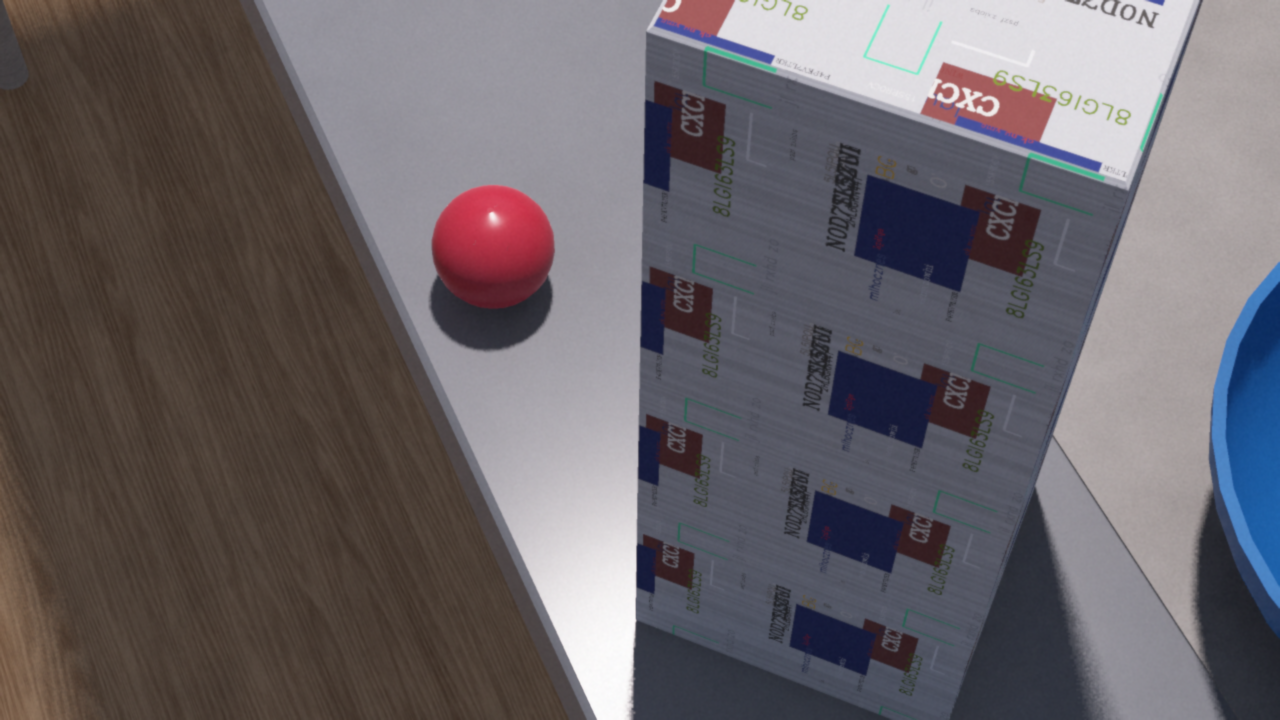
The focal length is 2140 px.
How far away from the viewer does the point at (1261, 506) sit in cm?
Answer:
50.1 cm
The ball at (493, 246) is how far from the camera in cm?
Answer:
52.5 cm
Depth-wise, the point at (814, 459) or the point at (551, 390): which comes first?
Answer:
The point at (814, 459)
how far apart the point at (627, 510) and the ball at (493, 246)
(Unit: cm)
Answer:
7.2 cm
